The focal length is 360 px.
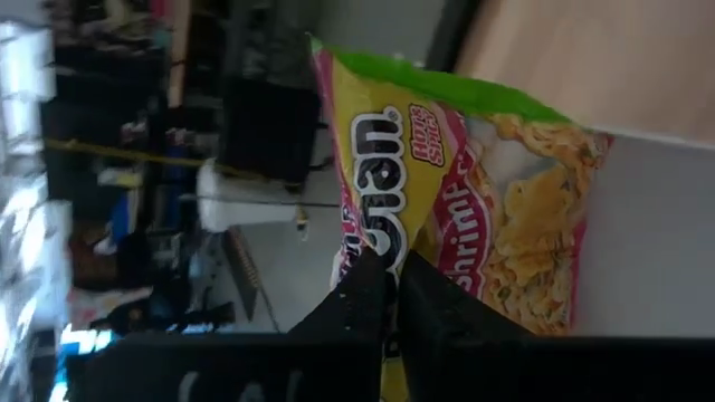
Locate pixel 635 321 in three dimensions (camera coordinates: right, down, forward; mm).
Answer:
(141, 60, 183)

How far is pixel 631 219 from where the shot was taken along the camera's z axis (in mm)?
186

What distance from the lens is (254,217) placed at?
101.41 inches

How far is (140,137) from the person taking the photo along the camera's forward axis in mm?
2785

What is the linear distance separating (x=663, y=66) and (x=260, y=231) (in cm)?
339.9

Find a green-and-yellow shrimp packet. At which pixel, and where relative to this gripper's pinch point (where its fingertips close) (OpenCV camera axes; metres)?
[469, 207], offset (0.027, -0.018, 0.014)

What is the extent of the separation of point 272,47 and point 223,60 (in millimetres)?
369

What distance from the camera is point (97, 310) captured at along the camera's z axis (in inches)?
141.58

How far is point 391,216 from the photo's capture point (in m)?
0.097

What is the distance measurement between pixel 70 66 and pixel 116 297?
223.6 cm

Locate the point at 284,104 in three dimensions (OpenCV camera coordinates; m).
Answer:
(-0.475, -0.628, 2.258)

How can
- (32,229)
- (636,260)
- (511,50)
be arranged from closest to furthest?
(636,260)
(511,50)
(32,229)

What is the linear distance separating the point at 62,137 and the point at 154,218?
0.972 meters

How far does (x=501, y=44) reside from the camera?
10.05 inches

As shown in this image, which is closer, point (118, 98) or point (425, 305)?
point (425, 305)

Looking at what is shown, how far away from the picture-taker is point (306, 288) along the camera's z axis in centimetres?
255.7

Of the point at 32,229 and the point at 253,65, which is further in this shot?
the point at 32,229

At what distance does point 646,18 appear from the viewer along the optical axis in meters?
0.184
